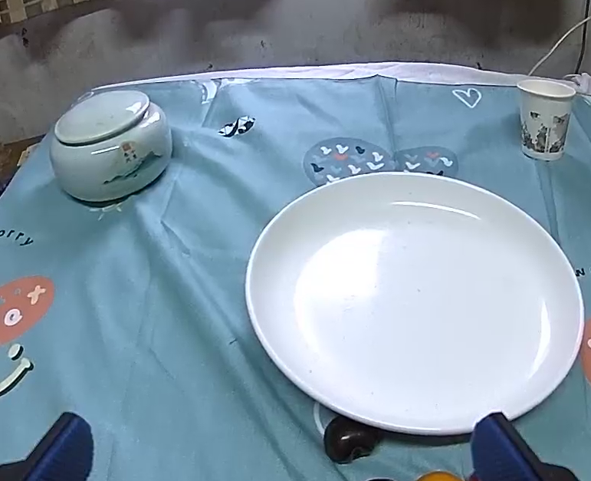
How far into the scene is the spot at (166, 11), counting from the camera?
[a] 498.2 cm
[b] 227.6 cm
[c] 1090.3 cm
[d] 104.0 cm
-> [d]
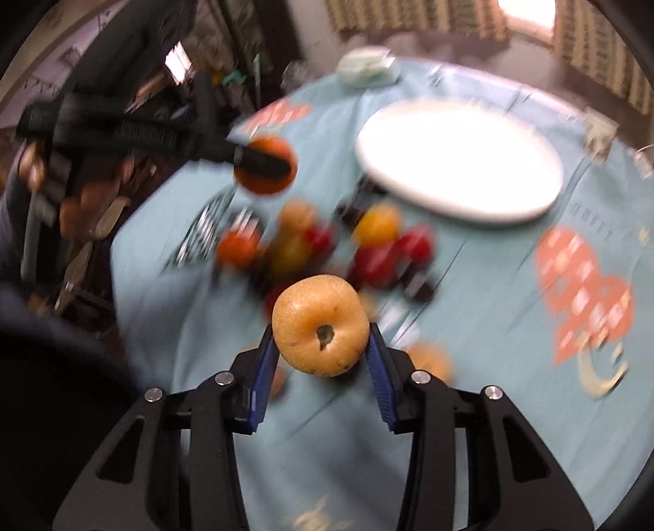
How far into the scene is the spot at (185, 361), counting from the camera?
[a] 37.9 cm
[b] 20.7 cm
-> [b]
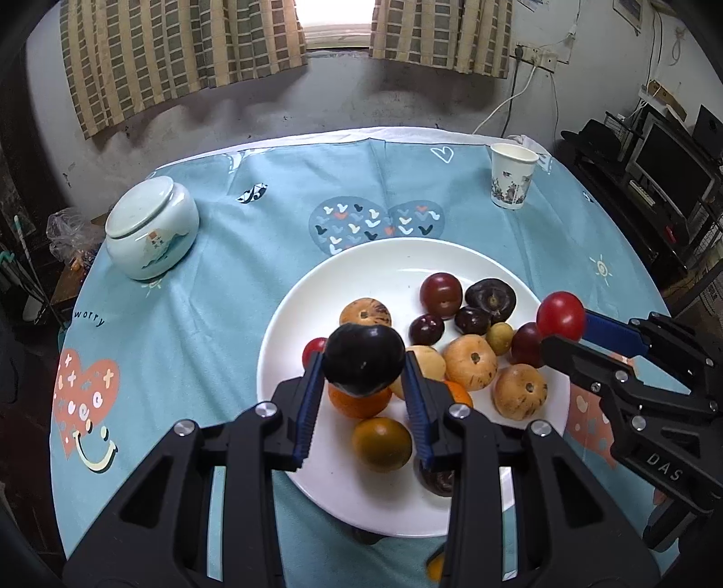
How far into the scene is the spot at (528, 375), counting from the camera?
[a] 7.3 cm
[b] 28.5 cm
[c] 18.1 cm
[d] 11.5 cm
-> [c]
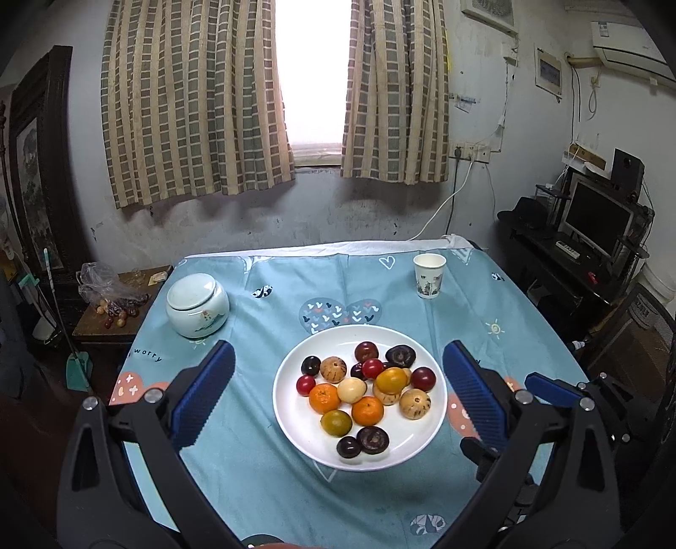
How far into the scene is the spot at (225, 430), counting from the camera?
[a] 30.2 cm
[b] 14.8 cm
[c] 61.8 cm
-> [a]
